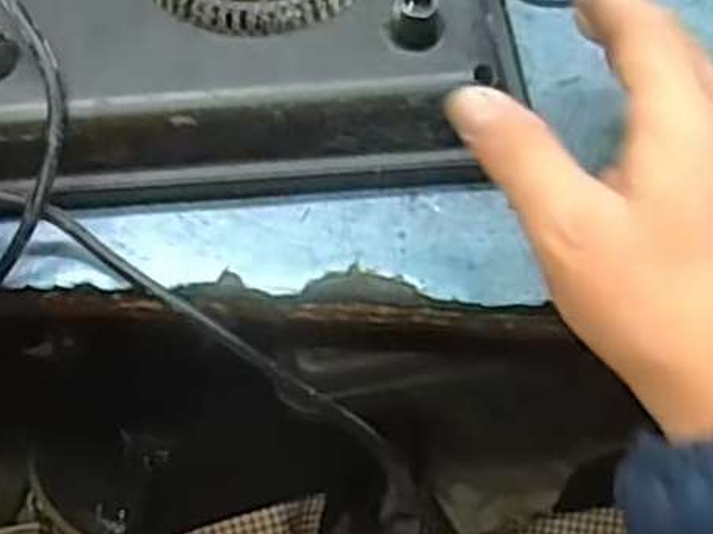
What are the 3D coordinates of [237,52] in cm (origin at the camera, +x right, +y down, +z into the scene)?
(-5.1, -9.1, 38.6)

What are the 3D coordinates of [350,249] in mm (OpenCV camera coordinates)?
(-5, -8, 401)

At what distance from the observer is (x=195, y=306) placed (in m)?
0.397

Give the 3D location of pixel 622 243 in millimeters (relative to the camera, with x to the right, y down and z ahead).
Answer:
(81, -9, 310)

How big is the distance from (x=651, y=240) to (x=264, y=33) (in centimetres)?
17.6

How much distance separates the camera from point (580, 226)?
315 millimetres

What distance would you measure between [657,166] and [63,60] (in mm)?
239

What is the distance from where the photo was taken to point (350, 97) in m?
0.382

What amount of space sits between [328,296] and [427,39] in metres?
0.114

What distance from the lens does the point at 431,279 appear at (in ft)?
1.299

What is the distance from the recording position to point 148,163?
15.48 inches

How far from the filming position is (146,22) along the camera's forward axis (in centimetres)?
39.0

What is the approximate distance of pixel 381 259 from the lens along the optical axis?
39.9 cm

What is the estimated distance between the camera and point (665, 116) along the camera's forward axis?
32.2 cm

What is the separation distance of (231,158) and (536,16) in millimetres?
170

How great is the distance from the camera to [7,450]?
113.3 centimetres
